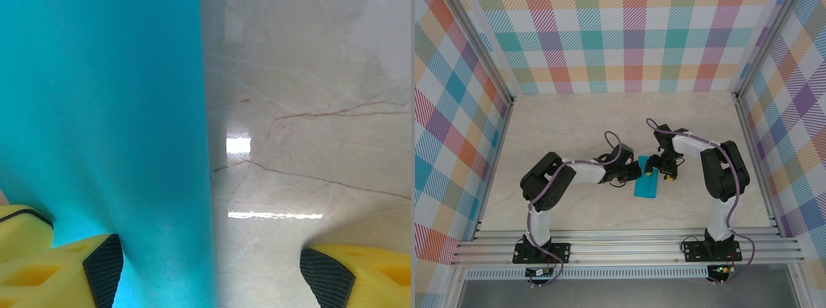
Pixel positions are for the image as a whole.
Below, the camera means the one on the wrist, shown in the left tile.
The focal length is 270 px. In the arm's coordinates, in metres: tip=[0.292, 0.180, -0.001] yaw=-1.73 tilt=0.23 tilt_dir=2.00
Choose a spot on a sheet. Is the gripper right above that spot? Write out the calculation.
Sheet: at (102, 119)
Spot straight below the gripper: (217, 247)
Gap right in the image ≈ -0.029 m
Gap up in the image ≈ 0.049 m
Image right, in the arm's axes = (cos(yaw), sin(yaw)) = (cos(-1.73), sin(-1.73)) = (-0.159, -0.987)
Image up, in the arm's axes = (-sin(yaw), cos(yaw)) = (0.987, -0.159)
Move = gap right * image right + gap up * image up = -0.029 * (-0.159, -0.987) + 0.049 * (0.987, -0.159) = (0.053, 0.021) m
Goal = tip + move = (0.292, 0.180) + (0.053, 0.021) = (0.345, 0.201) m
Distance to move = sqrt(0.053^2 + 0.021^2) = 0.057 m
Lined up (within 0.02 m)? 0.057 >= 0.02, so no
